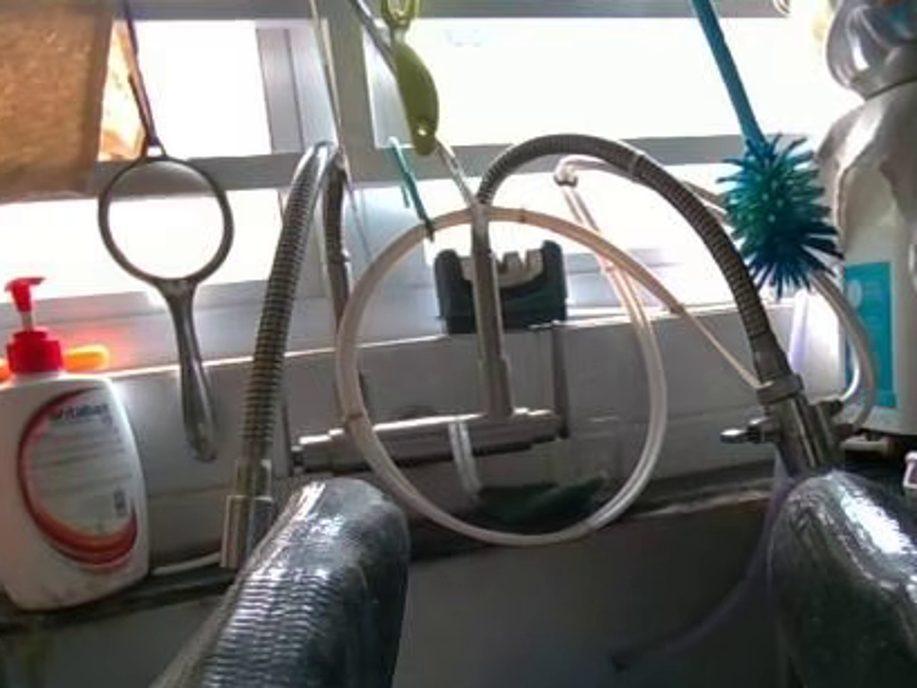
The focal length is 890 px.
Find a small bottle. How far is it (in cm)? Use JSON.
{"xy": [57, 476], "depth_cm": 50.9}
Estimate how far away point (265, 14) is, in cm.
58.2
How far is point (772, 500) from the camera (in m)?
0.648
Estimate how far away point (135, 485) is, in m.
0.551
